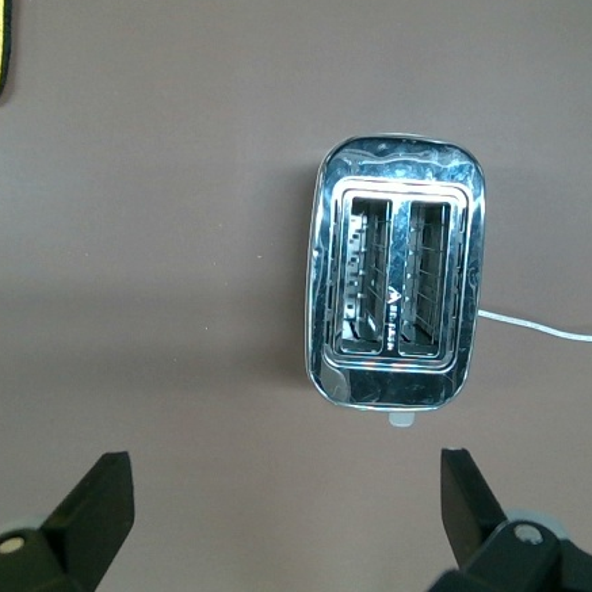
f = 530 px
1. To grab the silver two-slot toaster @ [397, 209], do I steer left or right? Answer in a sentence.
The side of the gripper that the silver two-slot toaster @ [397, 209] is on is the right.
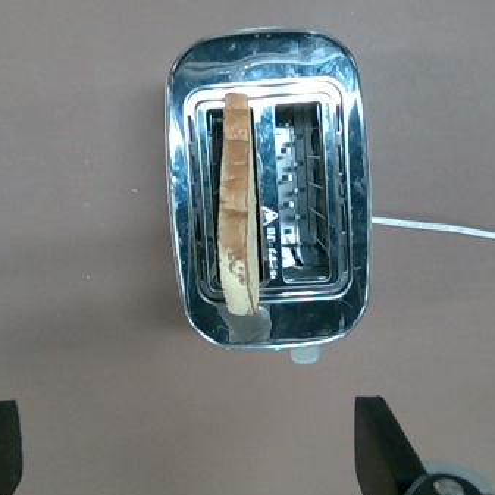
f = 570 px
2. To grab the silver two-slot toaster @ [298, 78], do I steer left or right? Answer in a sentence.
The side of the gripper that the silver two-slot toaster @ [298, 78] is on is the right.
